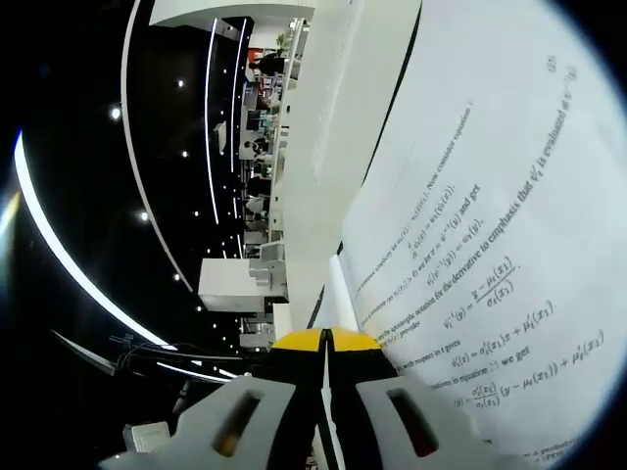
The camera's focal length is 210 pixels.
<question>Tell me the distance between pixel (211, 291) and the printed page at (490, 246). Reply in plain English.</question>
<answer>A string stretched from pixel (211, 291) to the printed page at (490, 246) would measure 472.4 cm.</answer>
<question>In three-dimensional space, how far apart are pixel (279, 132) and pixel (397, 280)? Reply in plain English.</question>
<answer>The vector from pixel (279, 132) to pixel (397, 280) has a length of 240.6 cm.</answer>
<question>how far away is pixel (368, 342) from pixel (299, 224)
Reply in plain English.</question>
<answer>The segment joining pixel (299, 224) and pixel (368, 342) has a length of 35.5 cm.</answer>
<question>Is the separation between the printed page at (490, 246) and the camera under 9 cm?</question>
<answer>Yes</answer>
<question>Which of these two is further from the camera: pixel (299, 224), pixel (395, 297)? Reply in plain English.</question>
<answer>Between pixel (395, 297) and pixel (299, 224), the one that lies farther from the camera is pixel (299, 224).</answer>
<question>the depth at pixel (211, 291)? Reply in plain English.</question>
<answer>Measured from the camera, pixel (211, 291) is 392.5 cm away.</answer>
<question>Measure the straight-line distance from pixel (206, 285) to pixel (395, 297). Reply in plain English.</question>
<answer>The actual distance between pixel (206, 285) and pixel (395, 297) is close to 482.6 cm.</answer>
